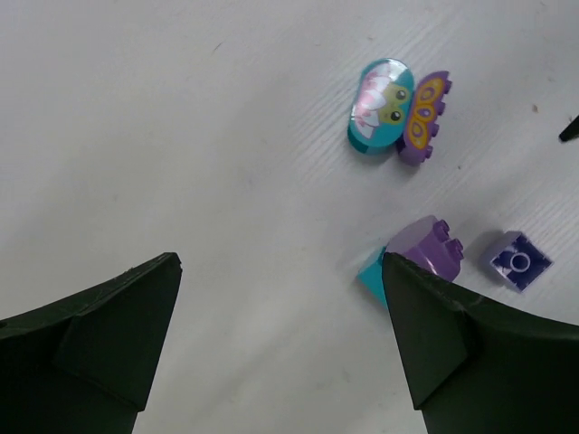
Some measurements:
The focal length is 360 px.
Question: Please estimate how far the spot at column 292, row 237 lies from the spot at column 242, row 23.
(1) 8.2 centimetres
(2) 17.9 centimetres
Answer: 2

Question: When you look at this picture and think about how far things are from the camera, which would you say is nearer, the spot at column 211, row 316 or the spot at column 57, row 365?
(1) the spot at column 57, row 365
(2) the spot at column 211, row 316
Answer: 1

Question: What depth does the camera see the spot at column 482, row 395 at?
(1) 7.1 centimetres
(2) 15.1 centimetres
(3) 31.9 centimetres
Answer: 1

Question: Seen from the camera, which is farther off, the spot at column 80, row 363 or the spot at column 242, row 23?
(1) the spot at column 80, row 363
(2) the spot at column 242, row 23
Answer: 2

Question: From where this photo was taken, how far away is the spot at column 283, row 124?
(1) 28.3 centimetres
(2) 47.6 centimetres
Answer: 1

